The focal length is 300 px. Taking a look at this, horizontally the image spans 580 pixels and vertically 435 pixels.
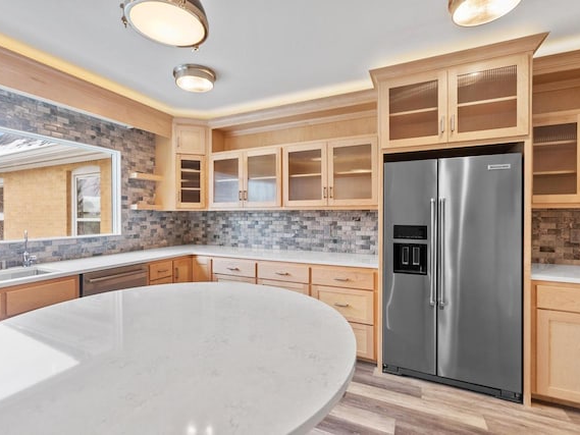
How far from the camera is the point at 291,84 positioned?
2.75 metres

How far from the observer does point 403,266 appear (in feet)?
7.79

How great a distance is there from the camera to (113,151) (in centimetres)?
312

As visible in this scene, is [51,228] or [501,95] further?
[51,228]

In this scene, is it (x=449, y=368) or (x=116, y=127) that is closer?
(x=449, y=368)

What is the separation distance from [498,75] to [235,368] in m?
2.58

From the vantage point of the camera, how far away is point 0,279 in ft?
6.95

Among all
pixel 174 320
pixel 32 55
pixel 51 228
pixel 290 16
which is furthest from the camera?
pixel 51 228

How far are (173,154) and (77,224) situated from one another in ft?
4.03

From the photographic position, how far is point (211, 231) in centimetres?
389

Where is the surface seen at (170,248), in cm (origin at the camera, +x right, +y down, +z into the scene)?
(-148, 38, 364)

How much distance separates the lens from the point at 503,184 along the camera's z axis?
2104mm

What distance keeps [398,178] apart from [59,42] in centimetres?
261

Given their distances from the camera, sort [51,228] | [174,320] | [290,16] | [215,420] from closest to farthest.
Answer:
[215,420] < [174,320] < [290,16] < [51,228]

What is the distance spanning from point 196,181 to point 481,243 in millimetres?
2881

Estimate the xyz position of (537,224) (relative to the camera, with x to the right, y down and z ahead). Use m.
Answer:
(2.01, 0.06, 2.50)

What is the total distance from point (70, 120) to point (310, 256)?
258cm

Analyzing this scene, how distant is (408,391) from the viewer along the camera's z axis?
7.19 feet

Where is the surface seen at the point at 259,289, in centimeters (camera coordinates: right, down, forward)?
(-15, 36, 147)

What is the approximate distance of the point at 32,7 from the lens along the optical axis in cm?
166

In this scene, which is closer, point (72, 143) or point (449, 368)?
point (449, 368)

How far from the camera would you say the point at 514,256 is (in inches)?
82.0

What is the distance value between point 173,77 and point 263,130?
125 cm
